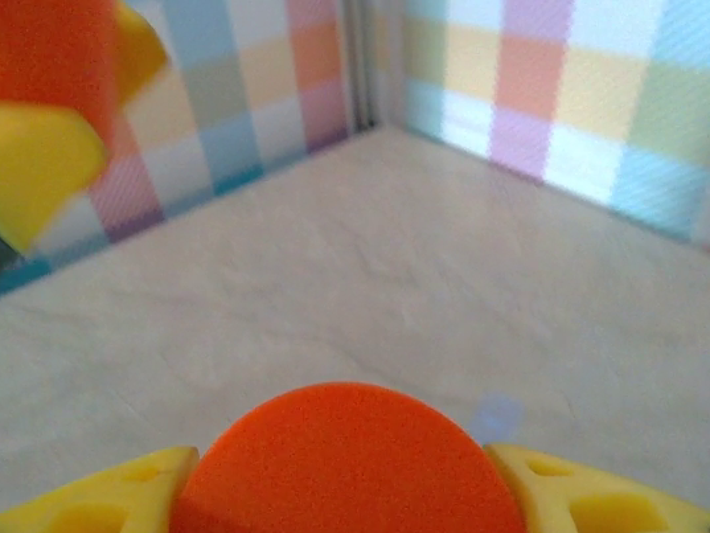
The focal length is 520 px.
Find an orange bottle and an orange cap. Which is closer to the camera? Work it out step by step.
Orange bottle: pixel (23, 32), depth ≈ 12.6 cm
Orange cap: pixel (344, 488), depth ≈ 7.5 cm
Compare the depths: 7.5 < 12.6
Closer: orange cap
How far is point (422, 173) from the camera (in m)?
0.708
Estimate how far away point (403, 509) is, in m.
0.074
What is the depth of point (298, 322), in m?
0.522
